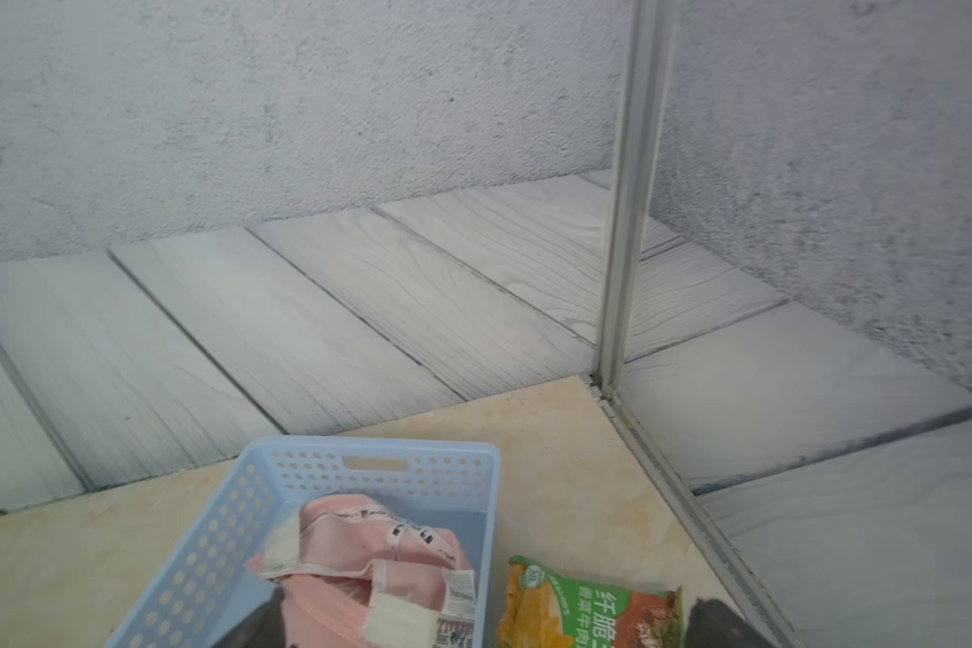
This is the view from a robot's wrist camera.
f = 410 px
### If I'm the end effector, what's the offset to the green snack bag at 588,644 from my fingertips?
Looks like 6.4 centimetres to the right, 19.4 centimetres down and 11.4 centimetres forward.

